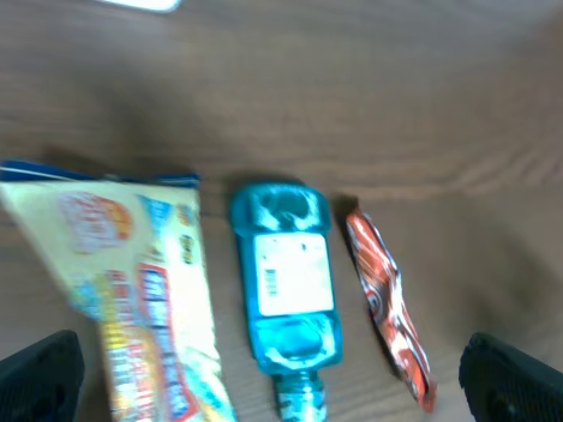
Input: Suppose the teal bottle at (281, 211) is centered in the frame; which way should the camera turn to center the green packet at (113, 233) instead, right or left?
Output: left
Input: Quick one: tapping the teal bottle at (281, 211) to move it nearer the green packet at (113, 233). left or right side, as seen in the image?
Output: right
